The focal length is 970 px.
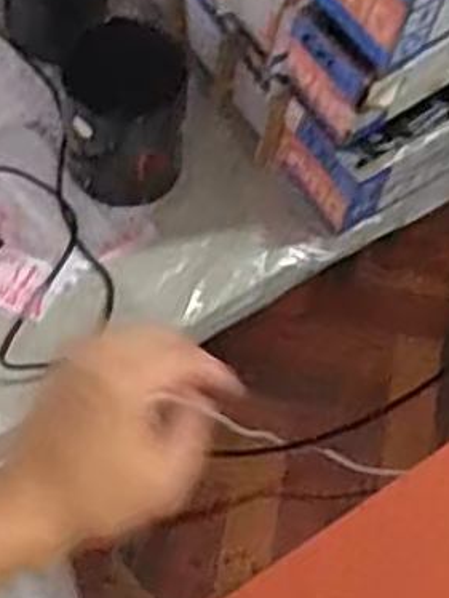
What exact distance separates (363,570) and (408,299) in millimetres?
1082

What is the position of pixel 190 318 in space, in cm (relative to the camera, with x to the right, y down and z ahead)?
(-2.3, 1.4, 67.0)

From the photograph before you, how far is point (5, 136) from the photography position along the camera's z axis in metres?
0.719

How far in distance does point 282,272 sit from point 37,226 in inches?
6.87

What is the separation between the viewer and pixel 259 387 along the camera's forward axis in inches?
62.53

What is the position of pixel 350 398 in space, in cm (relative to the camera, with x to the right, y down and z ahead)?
(20.1, 16.0, 154.1)

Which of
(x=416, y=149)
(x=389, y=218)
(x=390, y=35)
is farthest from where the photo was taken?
(x=389, y=218)

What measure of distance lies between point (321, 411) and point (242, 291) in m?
0.909

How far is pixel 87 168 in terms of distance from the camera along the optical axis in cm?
69.0

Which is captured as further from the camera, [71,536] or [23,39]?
[23,39]

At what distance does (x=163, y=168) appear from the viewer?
0.694 metres

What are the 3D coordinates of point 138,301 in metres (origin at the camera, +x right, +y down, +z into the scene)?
(-0.059, 0.002, 0.670)

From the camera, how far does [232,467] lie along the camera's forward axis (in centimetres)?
140.1

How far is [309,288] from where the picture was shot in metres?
1.572

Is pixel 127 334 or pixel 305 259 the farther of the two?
pixel 305 259

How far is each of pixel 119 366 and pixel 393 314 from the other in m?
1.128

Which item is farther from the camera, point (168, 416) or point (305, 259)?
point (305, 259)

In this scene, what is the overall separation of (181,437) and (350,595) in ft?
0.389

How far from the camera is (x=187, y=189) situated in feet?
2.357

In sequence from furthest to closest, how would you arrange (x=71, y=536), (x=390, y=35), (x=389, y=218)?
1. (x=389, y=218)
2. (x=390, y=35)
3. (x=71, y=536)

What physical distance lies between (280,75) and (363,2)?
110mm

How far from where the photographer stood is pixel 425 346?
1508mm

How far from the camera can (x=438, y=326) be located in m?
1.506
